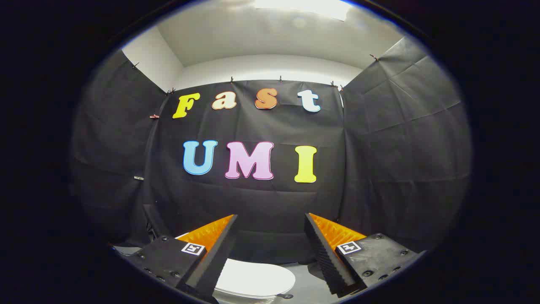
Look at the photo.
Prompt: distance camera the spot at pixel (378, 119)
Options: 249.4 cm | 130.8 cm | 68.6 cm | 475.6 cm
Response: 68.6 cm

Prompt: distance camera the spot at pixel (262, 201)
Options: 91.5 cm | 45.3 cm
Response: 91.5 cm

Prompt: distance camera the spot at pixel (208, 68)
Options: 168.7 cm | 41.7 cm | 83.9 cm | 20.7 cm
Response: 168.7 cm

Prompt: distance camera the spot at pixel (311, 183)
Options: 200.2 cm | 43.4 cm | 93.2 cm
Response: 93.2 cm

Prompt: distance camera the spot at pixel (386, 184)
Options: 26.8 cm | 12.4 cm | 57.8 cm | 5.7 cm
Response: 57.8 cm

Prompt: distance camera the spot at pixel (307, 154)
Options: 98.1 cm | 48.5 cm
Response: 98.1 cm

